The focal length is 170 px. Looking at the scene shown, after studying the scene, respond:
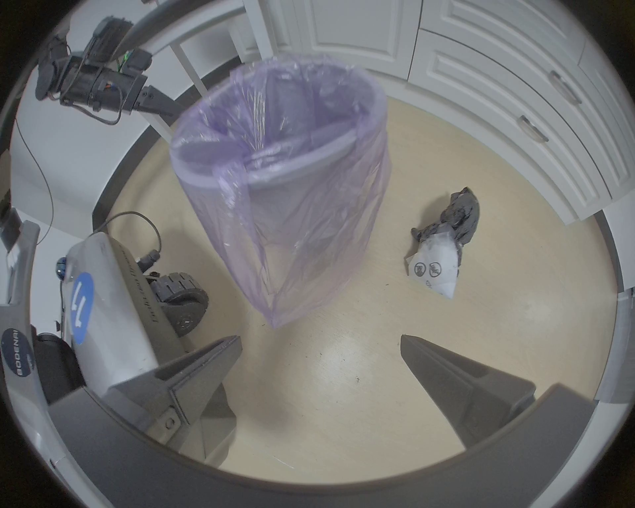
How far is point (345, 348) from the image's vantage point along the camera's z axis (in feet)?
0.95

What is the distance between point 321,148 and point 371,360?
1.092 ft

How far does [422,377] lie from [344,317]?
24.4 centimetres

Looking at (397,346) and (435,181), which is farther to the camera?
(435,181)

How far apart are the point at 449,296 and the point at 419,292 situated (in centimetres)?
8.6

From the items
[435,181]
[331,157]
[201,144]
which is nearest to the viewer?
[331,157]

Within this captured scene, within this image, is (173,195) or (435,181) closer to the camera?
(435,181)

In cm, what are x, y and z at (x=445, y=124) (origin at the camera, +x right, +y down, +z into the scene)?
(41.9, -42.2, 39.2)

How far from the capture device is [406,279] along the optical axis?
1.002 feet

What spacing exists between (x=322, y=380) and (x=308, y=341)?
0.08m

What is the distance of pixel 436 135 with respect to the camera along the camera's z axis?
38.4 cm

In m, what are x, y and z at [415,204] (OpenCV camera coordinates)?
(0.216, -0.110, 0.340)

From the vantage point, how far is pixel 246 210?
0.371 feet

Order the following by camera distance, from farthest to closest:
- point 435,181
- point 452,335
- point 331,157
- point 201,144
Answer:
point 435,181, point 452,335, point 201,144, point 331,157

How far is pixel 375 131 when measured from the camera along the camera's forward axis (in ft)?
0.35

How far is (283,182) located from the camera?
0.10 meters

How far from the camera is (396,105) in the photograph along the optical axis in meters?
0.43

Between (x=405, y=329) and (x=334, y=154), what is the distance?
31.4cm

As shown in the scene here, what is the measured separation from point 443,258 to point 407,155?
11.74 inches

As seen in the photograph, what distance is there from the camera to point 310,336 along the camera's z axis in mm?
301

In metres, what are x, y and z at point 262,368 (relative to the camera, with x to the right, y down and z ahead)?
(-0.110, 0.228, 0.295)

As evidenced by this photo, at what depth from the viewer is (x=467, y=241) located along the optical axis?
257mm

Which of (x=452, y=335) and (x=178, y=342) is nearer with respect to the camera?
(x=178, y=342)
